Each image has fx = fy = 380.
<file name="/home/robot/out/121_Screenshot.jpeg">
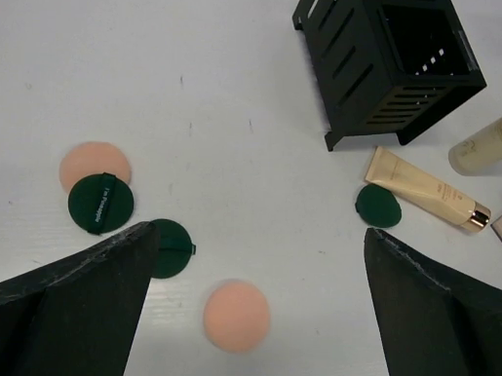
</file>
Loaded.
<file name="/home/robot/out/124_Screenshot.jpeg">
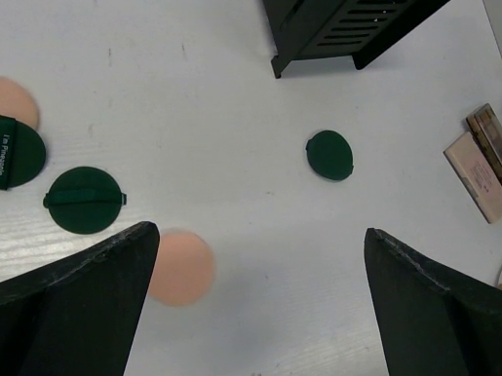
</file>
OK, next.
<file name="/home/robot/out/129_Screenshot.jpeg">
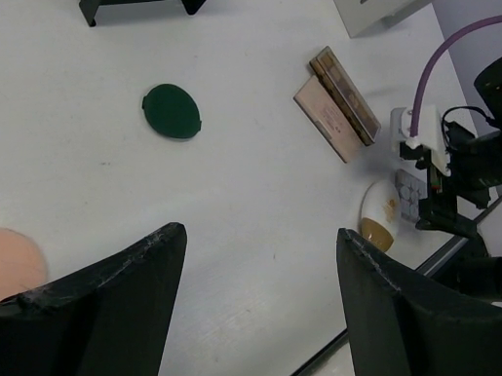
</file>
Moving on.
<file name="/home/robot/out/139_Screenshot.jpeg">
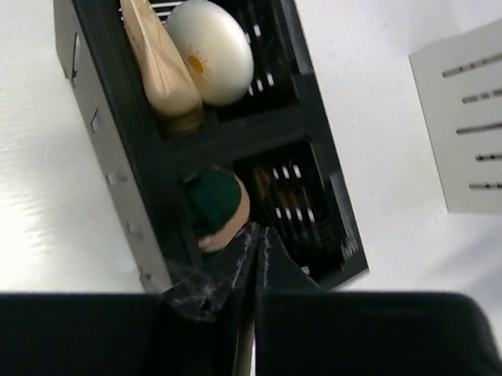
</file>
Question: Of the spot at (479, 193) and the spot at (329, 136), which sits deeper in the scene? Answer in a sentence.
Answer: Depth comparison of the spot at (479, 193) and the spot at (329, 136): the farther is the spot at (479, 193).

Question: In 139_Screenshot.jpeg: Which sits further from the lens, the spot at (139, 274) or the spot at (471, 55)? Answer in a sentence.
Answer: Out of the spot at (471, 55) and the spot at (139, 274), the one further from the camera is the spot at (471, 55).

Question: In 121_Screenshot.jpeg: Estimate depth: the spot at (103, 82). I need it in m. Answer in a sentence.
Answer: The estimated depth of the spot at (103, 82) from the camera is 0.391 metres.

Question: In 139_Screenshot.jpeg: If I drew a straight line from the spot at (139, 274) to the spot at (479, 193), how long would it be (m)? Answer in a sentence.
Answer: The 3D distance between the spot at (139, 274) and the spot at (479, 193) comes to 0.349 metres.

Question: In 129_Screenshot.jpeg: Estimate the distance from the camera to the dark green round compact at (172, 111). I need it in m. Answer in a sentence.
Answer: The dark green round compact at (172, 111) sits 0.345 metres from the camera.

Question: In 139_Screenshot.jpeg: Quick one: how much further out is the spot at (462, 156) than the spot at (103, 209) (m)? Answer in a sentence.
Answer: The difference in camera distance, the spot at (462, 156) minus the spot at (103, 209), is 0.120 metres.

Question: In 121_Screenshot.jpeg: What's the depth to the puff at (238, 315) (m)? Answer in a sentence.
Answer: Looking through the camera, the puff at (238, 315) is about 0.340 metres away.

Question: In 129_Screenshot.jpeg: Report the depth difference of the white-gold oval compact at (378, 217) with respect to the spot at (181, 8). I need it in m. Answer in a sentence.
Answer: Relative to the camera, the white-gold oval compact at (378, 217) is deeper than the spot at (181, 8) by 0.070 metres.

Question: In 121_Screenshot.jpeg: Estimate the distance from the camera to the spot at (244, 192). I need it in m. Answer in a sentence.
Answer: The range from the camera to the spot at (244, 192) is 0.387 metres.

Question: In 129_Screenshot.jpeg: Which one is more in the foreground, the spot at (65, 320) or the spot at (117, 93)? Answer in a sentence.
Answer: Of the spot at (117, 93) and the spot at (65, 320), the one nearer the lens is the spot at (65, 320).

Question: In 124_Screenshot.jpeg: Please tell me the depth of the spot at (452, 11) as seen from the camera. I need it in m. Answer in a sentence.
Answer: Measured from the camera, the spot at (452, 11) is 0.481 metres away.

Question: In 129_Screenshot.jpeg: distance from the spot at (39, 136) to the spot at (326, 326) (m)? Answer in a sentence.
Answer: The estimated distance from the spot at (326, 326) to the spot at (39, 136) is 0.318 metres.

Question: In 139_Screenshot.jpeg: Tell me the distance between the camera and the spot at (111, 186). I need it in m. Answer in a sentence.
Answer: Seen from the camera, the spot at (111, 186) lies at a depth of 0.249 metres.

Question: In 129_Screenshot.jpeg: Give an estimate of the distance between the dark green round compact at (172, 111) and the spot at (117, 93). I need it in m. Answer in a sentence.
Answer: From the dark green round compact at (172, 111) to the spot at (117, 93) it is 0.048 metres.

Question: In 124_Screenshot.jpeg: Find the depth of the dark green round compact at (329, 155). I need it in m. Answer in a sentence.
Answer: The dark green round compact at (329, 155) has a depth from the camera of 0.381 metres.

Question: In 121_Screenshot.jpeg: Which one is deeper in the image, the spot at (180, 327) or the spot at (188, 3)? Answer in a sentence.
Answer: Given the spot at (188, 3) and the spot at (180, 327), the farther one from the lens is the spot at (188, 3).

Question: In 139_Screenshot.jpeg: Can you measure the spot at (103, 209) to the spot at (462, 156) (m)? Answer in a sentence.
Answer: The direct distance between the spot at (103, 209) and the spot at (462, 156) works out to 0.356 metres.

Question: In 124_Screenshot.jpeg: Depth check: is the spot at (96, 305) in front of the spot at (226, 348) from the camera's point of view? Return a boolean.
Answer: true

